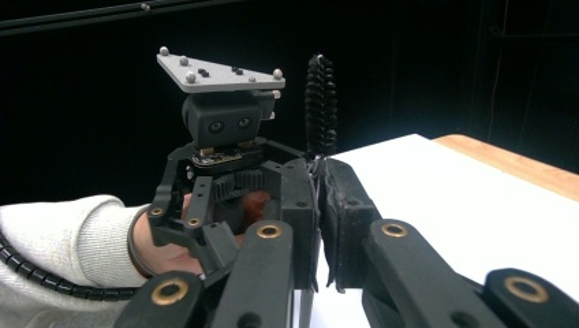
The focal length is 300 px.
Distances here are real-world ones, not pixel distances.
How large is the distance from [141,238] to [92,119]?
98.0 centimetres

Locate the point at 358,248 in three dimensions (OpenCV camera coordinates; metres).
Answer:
(0.017, 0.021, 0.074)

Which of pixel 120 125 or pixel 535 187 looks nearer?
pixel 535 187

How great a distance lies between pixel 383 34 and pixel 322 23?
0.252 meters

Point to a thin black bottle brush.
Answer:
(321, 108)

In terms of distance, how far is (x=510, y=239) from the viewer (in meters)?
0.314

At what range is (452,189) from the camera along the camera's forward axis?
0.414m

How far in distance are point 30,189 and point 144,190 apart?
0.365m

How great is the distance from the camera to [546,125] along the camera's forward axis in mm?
1286

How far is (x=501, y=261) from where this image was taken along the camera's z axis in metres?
0.289

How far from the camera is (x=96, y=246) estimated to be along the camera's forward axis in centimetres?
25.0

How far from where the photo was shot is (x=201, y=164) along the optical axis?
0.194m

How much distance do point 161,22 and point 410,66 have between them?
0.967 meters

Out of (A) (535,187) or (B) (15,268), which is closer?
(B) (15,268)

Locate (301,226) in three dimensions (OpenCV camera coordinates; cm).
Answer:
(0.3, 1.6, 7.6)

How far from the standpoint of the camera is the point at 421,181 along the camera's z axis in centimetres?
44.6

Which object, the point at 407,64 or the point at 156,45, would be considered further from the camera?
the point at 407,64

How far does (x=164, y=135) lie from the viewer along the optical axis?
3.595ft
